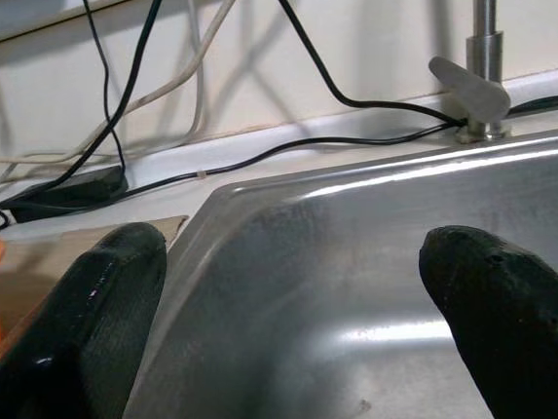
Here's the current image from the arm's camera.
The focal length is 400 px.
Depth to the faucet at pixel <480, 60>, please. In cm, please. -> 34 cm
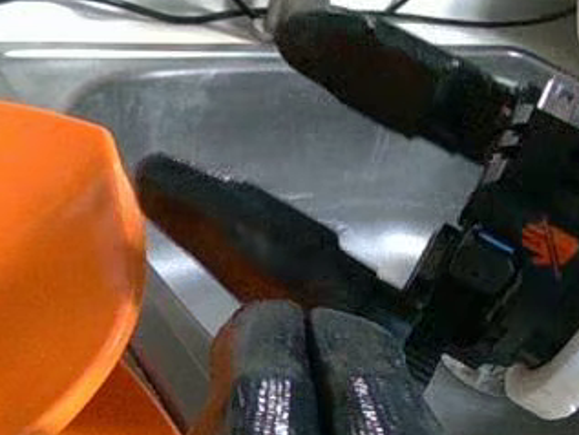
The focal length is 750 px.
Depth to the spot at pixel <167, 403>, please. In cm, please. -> 24 cm
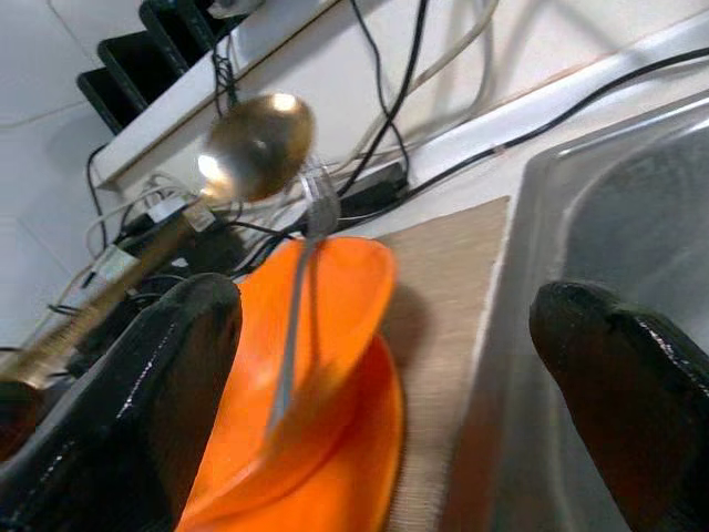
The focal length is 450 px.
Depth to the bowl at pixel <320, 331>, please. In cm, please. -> 25 cm
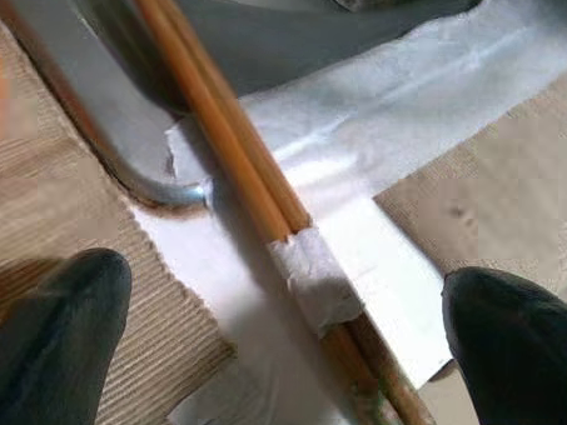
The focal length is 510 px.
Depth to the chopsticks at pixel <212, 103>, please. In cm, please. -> 14 cm
